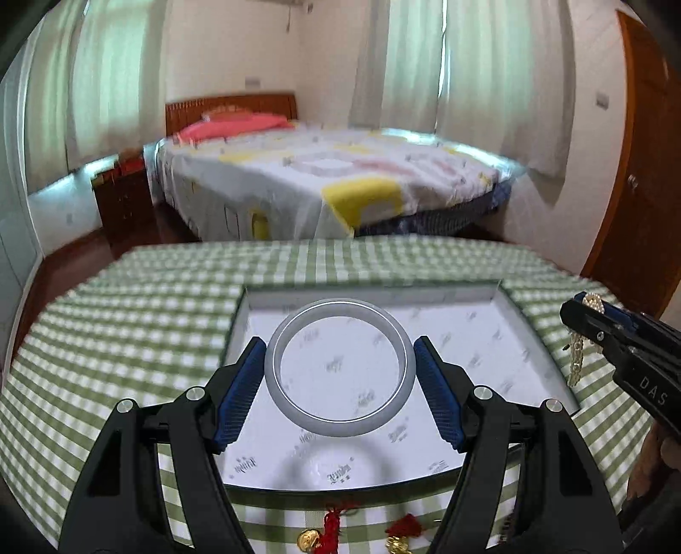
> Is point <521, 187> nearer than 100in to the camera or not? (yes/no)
Yes.
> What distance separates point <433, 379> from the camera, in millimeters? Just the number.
88
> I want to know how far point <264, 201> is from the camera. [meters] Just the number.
0.583
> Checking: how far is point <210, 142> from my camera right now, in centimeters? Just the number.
136.6
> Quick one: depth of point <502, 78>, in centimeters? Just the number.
100.1
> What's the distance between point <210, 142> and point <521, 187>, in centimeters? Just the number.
199.2
